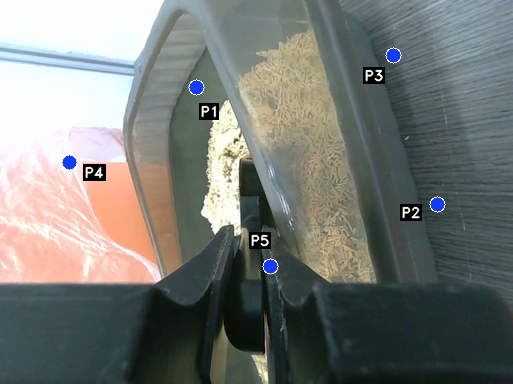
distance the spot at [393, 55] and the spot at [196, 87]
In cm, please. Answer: about 18.3 cm
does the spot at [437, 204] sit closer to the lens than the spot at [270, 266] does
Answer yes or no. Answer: no
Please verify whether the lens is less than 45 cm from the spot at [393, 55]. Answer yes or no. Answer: yes
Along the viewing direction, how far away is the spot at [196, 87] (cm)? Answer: about 30.2 cm
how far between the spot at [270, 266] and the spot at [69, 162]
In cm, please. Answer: about 30.0 cm
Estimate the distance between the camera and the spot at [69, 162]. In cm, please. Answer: about 31.8 cm
